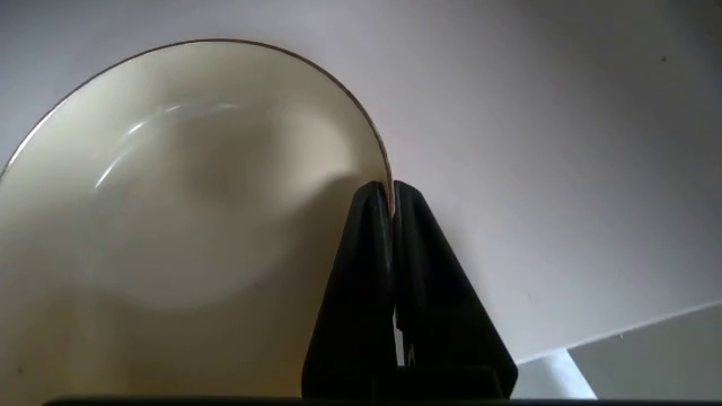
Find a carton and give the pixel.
No carton visible.
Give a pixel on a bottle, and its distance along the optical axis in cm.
Bottle not found.
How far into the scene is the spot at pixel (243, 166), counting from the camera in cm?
14.7 centimeters.
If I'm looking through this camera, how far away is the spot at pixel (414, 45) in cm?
14.7 centimeters.
